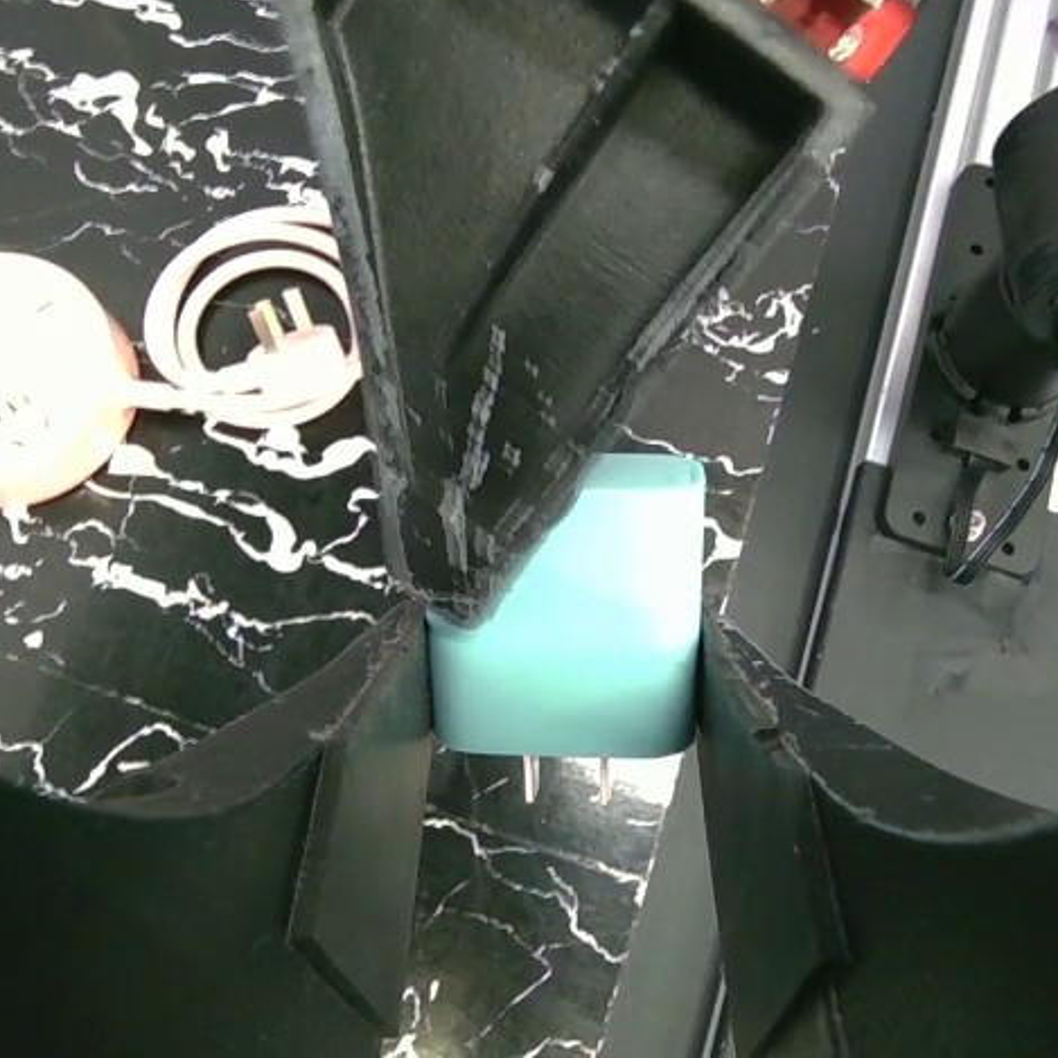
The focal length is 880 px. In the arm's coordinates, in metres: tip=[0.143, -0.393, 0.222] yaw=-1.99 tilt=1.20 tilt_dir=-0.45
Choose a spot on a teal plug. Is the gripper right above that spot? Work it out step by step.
Teal plug: pixel (580, 668)
Going straight down, the gripper lands at: (569, 638)
Gap right in the image ≈ 0.000 m
Gap up in the image ≈ -0.008 m
Image right, in the arm's axes = (cos(yaw), sin(yaw)) = (cos(-1.99), sin(-1.99)) = (-0.407, -0.913)
Image up, in the arm's axes = (-sin(yaw), cos(yaw)) = (0.913, -0.407)
Move = gap right × image right + gap up × image up = 0.000 × (-0.407, -0.913) + (-0.008) × (0.913, -0.407) = (-0.007, 0.003) m
New position = tip + move = (0.143, -0.393) + (-0.007, 0.003) = (0.136, -0.390) m
Distance to move = √((-0.007)² + 0.003²) = 0.008 m
Lined up (within 0.02 m)? 0.008 < 0.02, so yes
